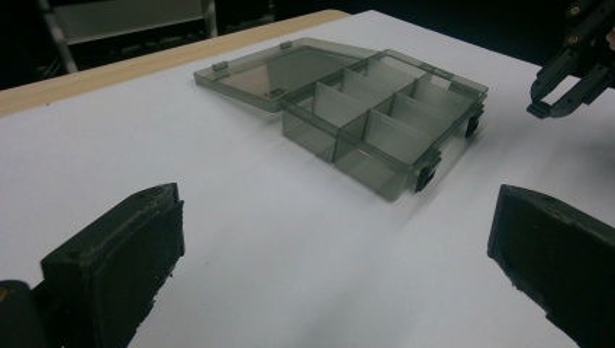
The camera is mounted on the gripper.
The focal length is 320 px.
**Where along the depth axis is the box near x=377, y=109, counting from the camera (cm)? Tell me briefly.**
The distance from the camera to the box near x=377, y=109 is 30 cm.

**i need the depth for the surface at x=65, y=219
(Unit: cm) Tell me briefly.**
From the lens, the surface at x=65, y=219 is about 21 cm away.

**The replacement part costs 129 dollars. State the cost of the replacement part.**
The replacement part costs 129 dollars.

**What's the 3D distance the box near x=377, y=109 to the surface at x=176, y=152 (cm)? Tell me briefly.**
Taking depth into account, the box near x=377, y=109 and the surface at x=176, y=152 are 19 cm apart.

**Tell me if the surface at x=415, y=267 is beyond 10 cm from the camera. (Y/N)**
Y.

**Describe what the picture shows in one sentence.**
An open, empty, see-through grey plastic box with compartments sits on a white tabletop, with dark gripper fingers in the foreground and part of another gripper at the upper right.

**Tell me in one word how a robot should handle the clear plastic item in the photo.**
Gently

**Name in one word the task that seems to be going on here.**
Manipulation

